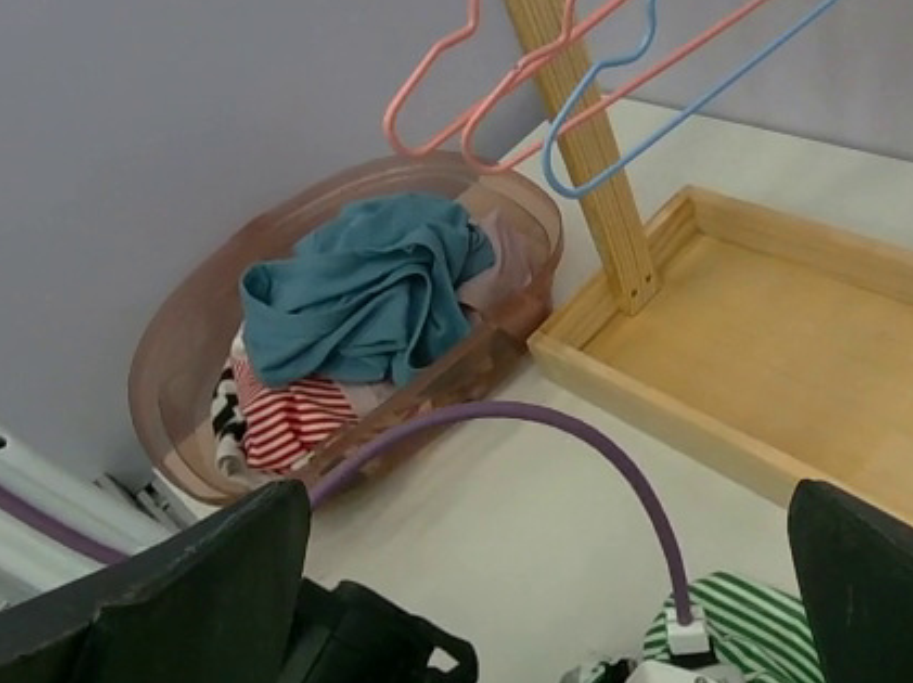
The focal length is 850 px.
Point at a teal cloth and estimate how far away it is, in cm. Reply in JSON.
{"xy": [358, 308], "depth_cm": 73.8}
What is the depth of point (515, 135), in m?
1.12
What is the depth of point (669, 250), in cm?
83.0
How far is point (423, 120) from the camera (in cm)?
101.9
